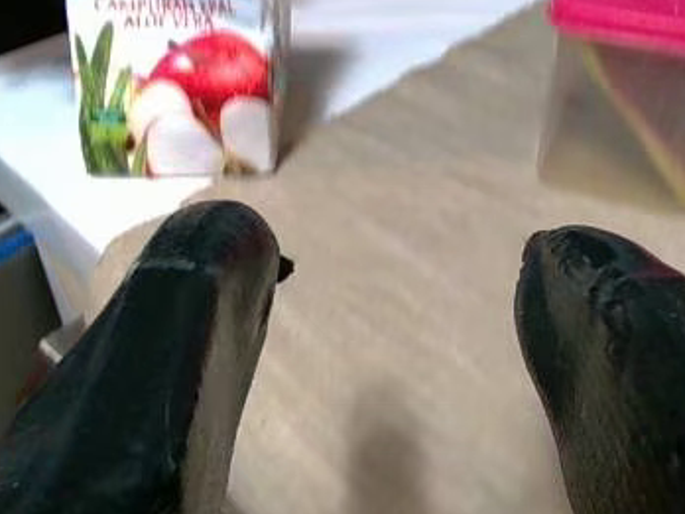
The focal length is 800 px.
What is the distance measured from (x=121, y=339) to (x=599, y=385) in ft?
0.147

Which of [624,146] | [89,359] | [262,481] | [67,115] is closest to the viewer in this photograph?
[89,359]

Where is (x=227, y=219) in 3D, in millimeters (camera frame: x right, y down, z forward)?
(-13, -4, 90)

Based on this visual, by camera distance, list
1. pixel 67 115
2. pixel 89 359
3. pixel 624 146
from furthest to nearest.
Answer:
pixel 67 115 > pixel 624 146 > pixel 89 359

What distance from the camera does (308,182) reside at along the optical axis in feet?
0.869

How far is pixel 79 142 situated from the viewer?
27.4 centimetres

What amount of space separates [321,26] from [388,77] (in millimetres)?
60

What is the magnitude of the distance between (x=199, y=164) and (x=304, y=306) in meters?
0.074

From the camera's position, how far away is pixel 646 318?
0.242 feet

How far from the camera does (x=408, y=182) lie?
0.262 m

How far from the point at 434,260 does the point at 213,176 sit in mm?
85

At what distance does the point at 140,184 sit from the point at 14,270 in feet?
0.508

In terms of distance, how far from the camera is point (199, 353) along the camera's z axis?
68 mm

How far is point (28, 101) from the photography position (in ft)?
1.066

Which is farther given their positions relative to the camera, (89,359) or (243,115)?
(243,115)

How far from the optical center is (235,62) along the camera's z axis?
250 mm

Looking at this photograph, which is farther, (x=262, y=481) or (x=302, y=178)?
(x=302, y=178)

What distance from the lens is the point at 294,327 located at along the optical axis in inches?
8.52

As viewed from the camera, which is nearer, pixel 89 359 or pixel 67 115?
pixel 89 359

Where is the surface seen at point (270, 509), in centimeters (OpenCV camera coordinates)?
(-1.6, 5.5, 18.3)

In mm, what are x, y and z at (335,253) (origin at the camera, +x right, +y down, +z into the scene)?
(-2, -1, 237)

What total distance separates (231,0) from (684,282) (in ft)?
0.632

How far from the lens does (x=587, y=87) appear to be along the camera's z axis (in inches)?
8.99
